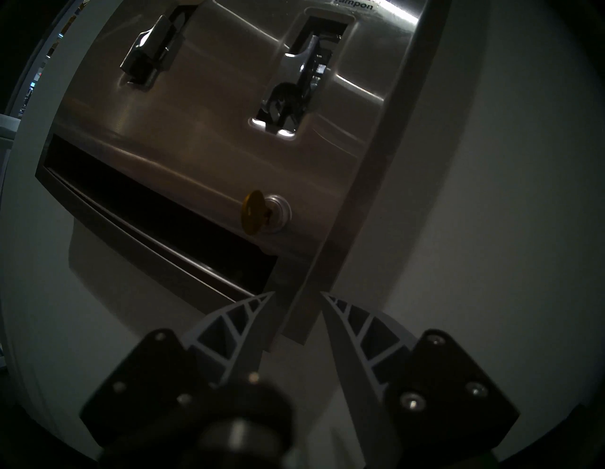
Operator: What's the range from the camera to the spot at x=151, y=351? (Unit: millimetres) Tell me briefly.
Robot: I'd estimate 65 mm.
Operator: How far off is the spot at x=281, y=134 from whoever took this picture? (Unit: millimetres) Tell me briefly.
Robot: Close to 147 mm.
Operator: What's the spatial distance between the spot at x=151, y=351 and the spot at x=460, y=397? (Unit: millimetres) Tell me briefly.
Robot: Approximately 89 mm.
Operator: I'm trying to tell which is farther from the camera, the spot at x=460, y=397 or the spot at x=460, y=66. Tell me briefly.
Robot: The spot at x=460, y=66 lies farther out.
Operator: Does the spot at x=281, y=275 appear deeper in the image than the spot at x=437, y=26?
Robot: No
